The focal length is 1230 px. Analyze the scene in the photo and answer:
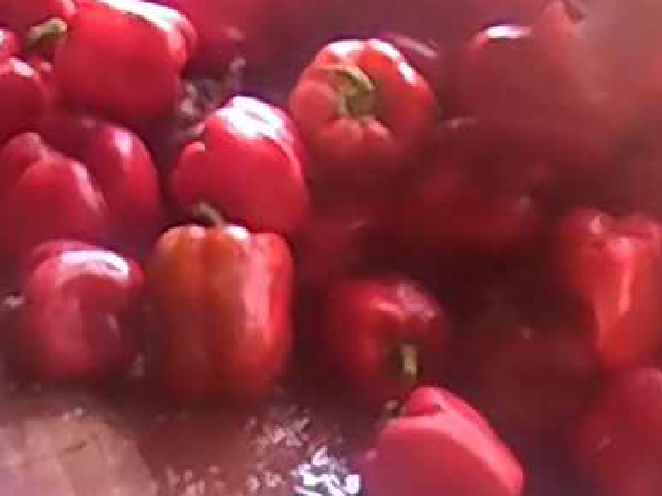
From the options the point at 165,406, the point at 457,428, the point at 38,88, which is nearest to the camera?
the point at 457,428

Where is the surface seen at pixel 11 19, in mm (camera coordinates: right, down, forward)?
(-212, -152, 810)

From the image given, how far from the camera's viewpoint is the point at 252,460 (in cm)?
66.0

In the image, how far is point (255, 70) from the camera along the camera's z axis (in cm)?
78.2

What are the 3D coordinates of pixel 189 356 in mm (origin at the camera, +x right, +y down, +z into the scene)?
(-77, 59, 660)

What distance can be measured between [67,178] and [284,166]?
5.29 inches

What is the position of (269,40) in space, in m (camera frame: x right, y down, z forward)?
(-0.039, -0.130, 0.775)

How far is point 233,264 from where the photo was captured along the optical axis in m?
0.651

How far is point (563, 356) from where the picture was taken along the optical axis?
2.138 feet

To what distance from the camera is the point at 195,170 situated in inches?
26.82

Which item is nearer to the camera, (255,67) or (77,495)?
(77,495)

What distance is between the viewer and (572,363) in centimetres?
65.1

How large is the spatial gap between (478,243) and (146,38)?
0.223m

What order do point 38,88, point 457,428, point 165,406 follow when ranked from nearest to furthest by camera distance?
1. point 457,428
2. point 165,406
3. point 38,88

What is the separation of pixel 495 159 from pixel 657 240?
0.325ft

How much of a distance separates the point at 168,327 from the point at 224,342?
34 millimetres

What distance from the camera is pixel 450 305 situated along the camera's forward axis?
0.689 metres

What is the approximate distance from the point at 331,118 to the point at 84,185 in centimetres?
14.8

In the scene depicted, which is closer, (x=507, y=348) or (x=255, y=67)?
(x=507, y=348)

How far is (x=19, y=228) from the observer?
0.718m

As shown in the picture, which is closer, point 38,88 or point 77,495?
point 77,495

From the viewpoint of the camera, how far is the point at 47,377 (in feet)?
2.190

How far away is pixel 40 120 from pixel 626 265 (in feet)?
1.185
